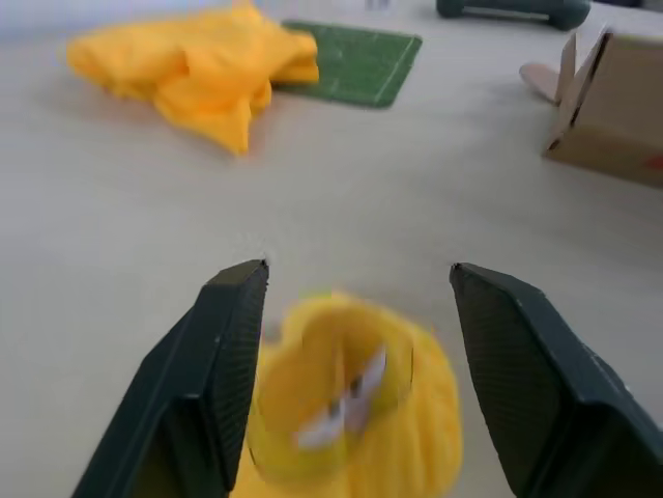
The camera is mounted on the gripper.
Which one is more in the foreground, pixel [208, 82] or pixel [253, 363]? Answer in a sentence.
Looking at pixel [208, 82] and pixel [253, 363], what sits nearer the lens is pixel [253, 363].
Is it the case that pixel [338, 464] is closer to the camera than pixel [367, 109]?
yes
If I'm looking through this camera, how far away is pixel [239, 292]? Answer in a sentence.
Measured from the camera, pixel [239, 292] is 0.075 meters away.
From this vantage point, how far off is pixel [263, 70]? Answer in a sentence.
The image puts pixel [263, 70] at a depth of 0.383 meters.
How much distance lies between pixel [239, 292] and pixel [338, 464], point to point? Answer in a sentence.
Pixel [239, 292] and pixel [338, 464] are 0.109 meters apart.
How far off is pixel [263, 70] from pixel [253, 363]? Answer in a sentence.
The real-world distance between pixel [253, 363] and pixel [263, 70] is approximately 0.361 meters.
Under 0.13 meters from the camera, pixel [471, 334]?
yes
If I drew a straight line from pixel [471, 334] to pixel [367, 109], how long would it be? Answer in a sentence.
The vector from pixel [471, 334] to pixel [367, 109] has a length of 0.344 meters.
